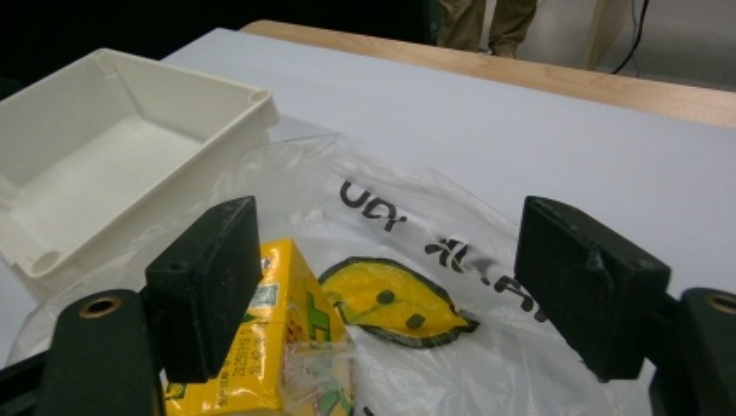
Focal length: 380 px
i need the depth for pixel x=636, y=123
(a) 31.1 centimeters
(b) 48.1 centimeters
a

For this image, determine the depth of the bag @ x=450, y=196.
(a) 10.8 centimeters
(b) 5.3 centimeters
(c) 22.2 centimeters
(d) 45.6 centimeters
c

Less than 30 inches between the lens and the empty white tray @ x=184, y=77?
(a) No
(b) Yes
b

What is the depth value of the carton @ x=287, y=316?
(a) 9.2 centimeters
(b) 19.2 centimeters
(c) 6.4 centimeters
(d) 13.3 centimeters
d

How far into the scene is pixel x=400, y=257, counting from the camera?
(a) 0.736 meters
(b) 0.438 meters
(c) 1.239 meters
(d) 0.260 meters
d

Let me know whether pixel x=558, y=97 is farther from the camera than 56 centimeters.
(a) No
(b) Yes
a

